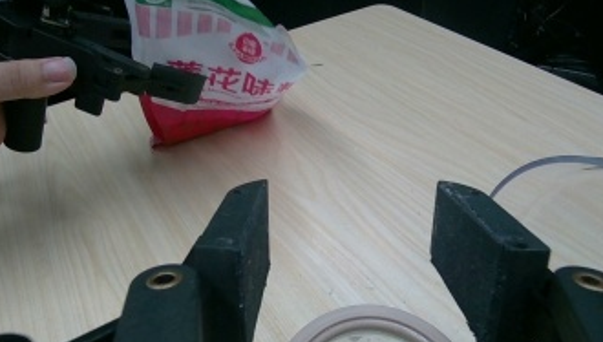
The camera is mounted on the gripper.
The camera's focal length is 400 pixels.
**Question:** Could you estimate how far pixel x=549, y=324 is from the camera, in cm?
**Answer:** 6.5 cm

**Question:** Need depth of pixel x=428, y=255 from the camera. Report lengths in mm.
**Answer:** 290 mm

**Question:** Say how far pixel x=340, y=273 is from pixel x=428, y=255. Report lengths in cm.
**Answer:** 6.8 cm

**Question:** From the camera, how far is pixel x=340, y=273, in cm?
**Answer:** 28.2 cm

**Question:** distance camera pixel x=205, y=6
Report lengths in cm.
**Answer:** 28.7 cm

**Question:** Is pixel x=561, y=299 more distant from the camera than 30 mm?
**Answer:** yep

